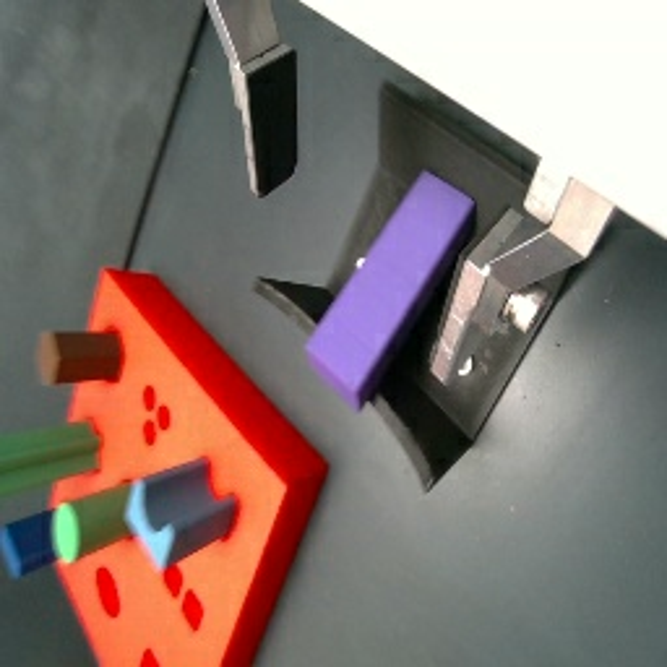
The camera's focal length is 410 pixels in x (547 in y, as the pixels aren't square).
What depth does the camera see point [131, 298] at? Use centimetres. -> It's 33 centimetres away.
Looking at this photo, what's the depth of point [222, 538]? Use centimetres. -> Depth: 27 centimetres.
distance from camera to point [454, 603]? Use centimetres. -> I'd say 24 centimetres.
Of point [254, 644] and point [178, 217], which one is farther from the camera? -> I think point [178, 217].
